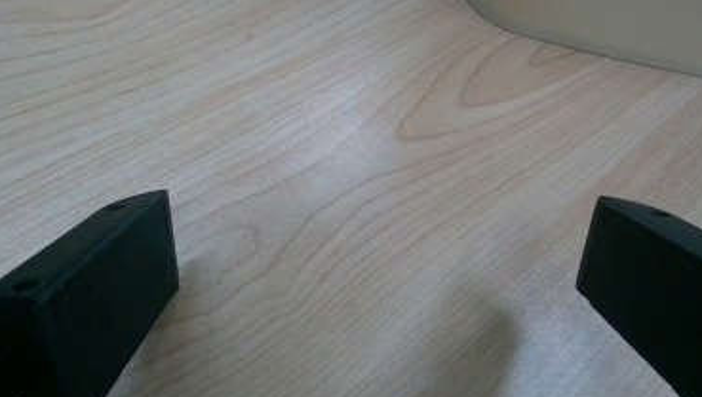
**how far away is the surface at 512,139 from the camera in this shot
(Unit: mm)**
about 137 mm

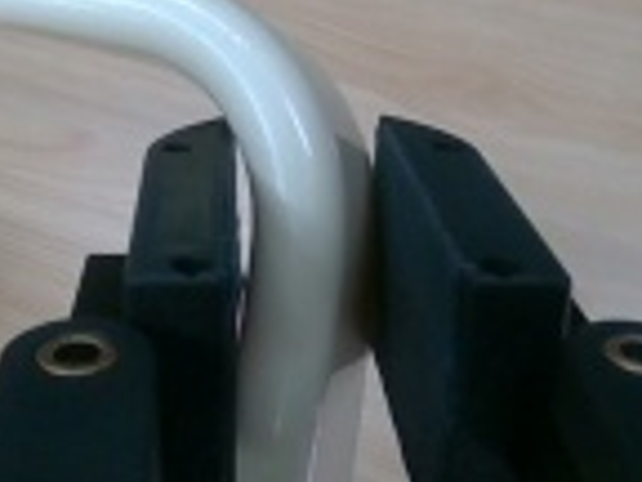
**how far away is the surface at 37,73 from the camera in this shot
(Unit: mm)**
about 366 mm

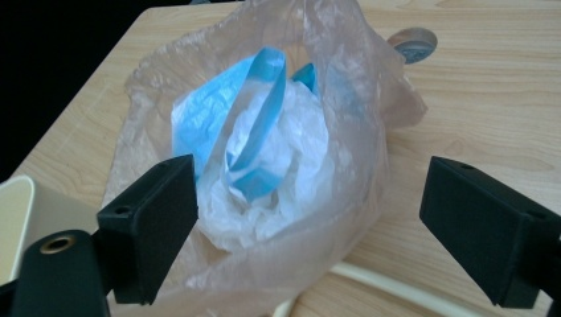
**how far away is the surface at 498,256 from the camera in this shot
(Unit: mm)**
about 69 mm

